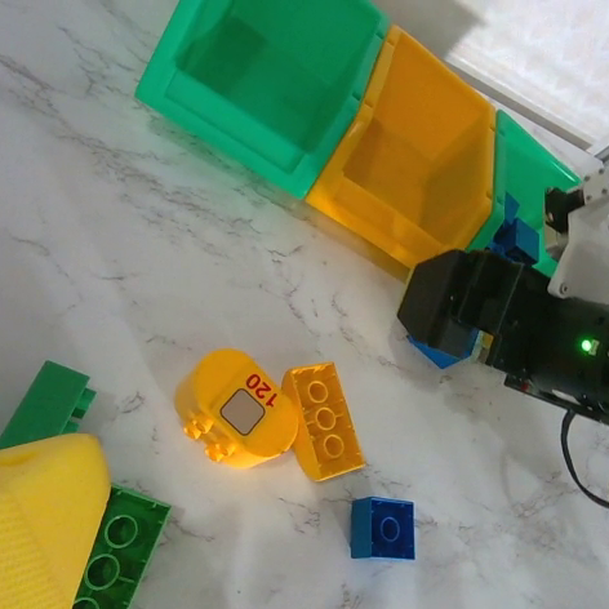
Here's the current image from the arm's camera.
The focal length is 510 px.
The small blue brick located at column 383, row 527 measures 4 cm across.
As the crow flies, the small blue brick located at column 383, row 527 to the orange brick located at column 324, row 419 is 7 cm.
